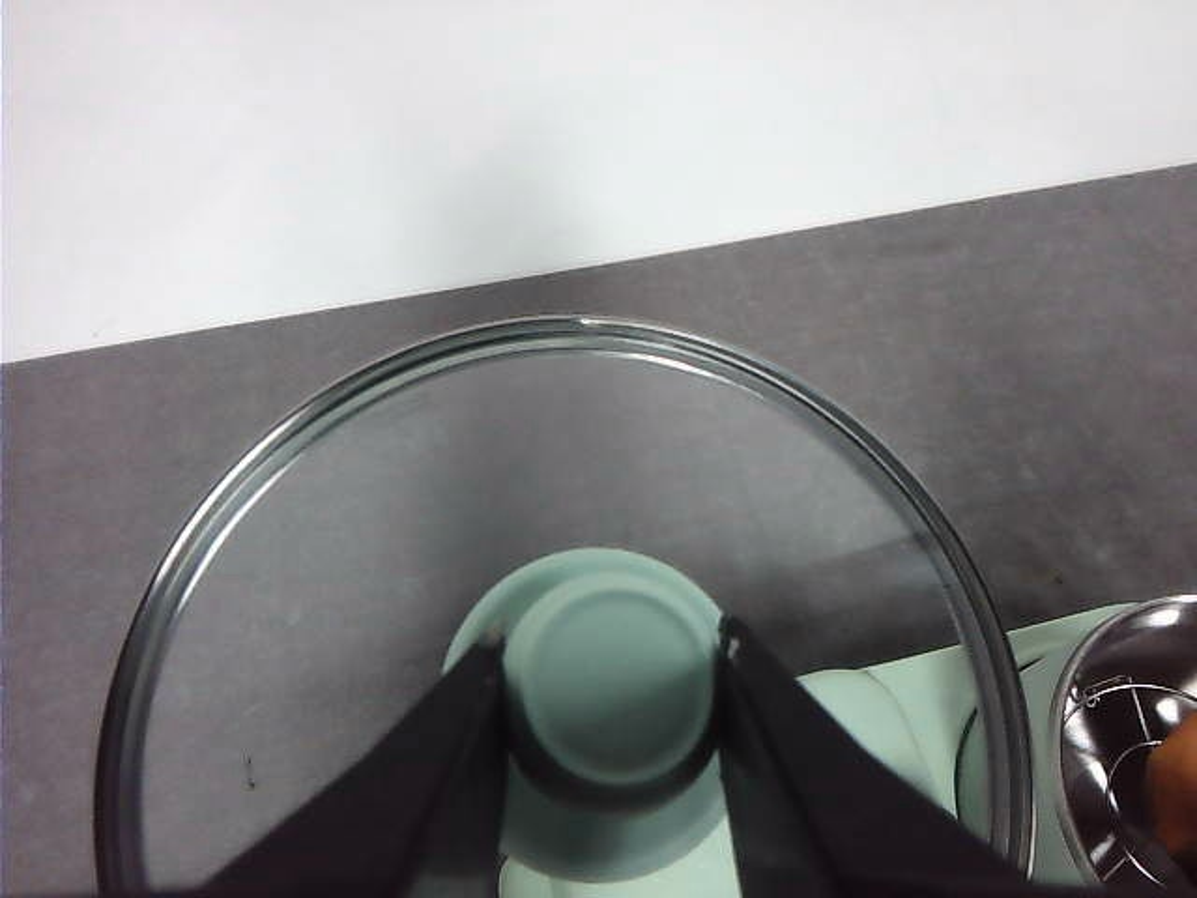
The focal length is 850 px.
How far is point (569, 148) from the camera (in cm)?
49.9
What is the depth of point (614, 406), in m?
0.49
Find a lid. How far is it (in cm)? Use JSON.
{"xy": [492, 449], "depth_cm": 49.3}
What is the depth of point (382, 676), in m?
0.45
